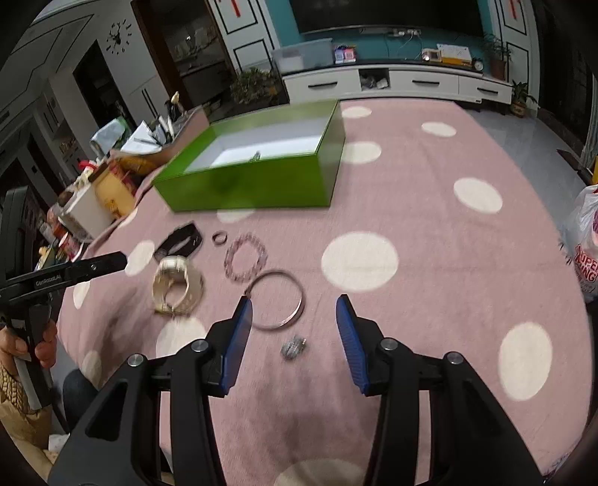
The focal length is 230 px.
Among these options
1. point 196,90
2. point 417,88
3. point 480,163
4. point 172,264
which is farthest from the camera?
point 196,90

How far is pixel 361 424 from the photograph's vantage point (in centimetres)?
12.0

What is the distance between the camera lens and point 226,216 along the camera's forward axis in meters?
0.31

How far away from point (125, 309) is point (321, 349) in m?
0.27

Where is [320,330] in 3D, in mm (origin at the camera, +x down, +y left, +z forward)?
(71, -20, 177)

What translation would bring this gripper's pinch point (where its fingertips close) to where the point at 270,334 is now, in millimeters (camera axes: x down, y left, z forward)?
(42, 22, 57)

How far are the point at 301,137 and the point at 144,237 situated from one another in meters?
0.34

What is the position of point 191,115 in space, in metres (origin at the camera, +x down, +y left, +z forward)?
(-0.346, 0.284, 0.512)

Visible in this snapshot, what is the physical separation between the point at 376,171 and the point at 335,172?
58 mm

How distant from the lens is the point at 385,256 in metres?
0.21

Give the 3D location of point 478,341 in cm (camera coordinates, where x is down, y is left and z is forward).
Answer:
(7.9, -14.6, 12.7)

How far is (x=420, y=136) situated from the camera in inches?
13.07

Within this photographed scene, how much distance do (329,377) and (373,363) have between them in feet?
0.33

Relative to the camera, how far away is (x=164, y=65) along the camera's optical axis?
67.42 inches

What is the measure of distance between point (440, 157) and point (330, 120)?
179mm

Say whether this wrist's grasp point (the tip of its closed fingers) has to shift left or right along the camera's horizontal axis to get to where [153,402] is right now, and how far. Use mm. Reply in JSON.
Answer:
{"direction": "left", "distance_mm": 51}

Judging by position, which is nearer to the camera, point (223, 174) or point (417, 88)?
point (223, 174)

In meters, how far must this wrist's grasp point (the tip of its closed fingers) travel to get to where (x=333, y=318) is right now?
0.07

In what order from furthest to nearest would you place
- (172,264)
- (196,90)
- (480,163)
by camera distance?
(196,90) → (480,163) → (172,264)

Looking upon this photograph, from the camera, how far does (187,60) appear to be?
2674 mm

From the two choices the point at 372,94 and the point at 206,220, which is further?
the point at 372,94

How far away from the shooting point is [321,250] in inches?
9.09

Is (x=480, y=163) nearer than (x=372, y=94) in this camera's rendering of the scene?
Yes

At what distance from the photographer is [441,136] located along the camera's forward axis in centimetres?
32.1

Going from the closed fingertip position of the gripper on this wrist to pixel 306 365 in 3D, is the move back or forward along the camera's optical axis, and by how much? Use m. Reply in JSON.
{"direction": "forward", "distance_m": 0.031}

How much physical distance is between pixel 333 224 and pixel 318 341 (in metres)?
0.13

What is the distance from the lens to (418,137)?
13.04 inches
